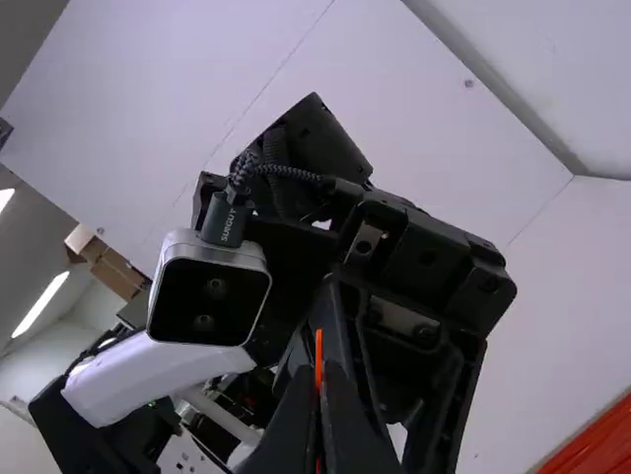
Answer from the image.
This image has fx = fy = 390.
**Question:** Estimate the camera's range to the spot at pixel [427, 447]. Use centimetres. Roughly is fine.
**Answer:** about 11 centimetres

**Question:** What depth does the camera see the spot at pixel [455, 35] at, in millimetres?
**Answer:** about 753 millimetres

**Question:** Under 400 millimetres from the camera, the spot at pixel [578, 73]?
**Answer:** no

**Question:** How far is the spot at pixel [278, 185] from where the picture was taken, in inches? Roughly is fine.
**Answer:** about 9 inches

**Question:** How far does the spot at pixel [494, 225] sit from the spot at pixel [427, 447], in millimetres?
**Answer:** about 803 millimetres

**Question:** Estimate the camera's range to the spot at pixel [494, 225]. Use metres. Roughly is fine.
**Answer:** about 0.83 metres

